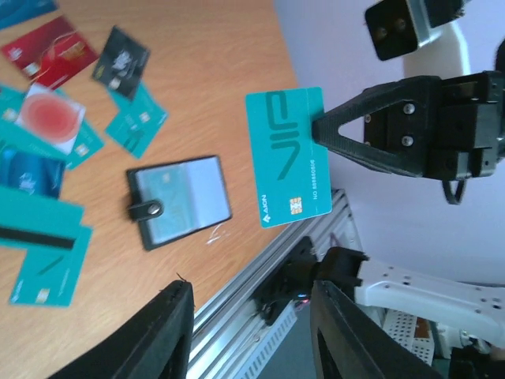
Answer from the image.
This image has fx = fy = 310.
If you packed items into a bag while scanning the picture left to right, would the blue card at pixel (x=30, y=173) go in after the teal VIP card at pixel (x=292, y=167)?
no

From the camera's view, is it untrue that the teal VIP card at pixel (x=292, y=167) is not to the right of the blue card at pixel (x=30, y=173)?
yes

